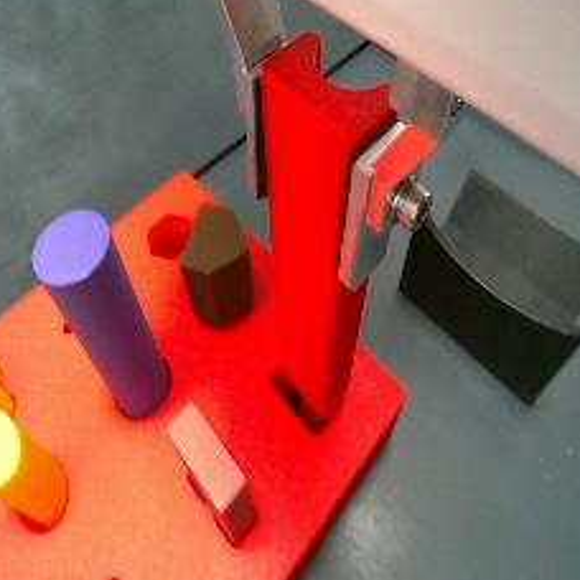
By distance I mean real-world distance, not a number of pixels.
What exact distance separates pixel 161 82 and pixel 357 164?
1.085ft

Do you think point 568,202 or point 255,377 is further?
point 568,202

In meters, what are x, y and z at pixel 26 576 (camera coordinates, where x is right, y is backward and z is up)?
(-0.136, -0.202, -0.111)

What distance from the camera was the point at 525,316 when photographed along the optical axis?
0.26m

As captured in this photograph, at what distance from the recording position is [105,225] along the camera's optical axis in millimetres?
176

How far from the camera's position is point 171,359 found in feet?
0.85

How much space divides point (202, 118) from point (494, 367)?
31.9 cm

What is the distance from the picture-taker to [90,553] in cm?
20.7

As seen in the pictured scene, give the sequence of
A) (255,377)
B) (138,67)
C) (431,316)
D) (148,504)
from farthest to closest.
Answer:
(138,67), (431,316), (255,377), (148,504)

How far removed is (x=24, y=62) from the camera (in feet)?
1.07

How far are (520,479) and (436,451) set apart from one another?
0.185ft

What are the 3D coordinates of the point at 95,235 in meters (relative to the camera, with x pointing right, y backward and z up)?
(-0.085, -0.173, 0.018)

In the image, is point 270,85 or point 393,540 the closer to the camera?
point 270,85

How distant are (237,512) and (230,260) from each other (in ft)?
0.34

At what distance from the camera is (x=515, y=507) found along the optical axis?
0.26 meters

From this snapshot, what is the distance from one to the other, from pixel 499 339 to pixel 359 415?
0.12 meters

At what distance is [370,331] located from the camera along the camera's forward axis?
0.33m

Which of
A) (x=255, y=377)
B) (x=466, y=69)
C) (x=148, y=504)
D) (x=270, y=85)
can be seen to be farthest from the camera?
(x=255, y=377)

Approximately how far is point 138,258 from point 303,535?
19.0 centimetres

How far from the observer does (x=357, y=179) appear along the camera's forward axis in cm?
11.3

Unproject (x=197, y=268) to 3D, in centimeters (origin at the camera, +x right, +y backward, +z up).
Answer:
(-5.3, -22.8, 0.9)

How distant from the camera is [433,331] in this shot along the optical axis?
325mm

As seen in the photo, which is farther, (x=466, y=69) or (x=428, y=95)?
(x=428, y=95)
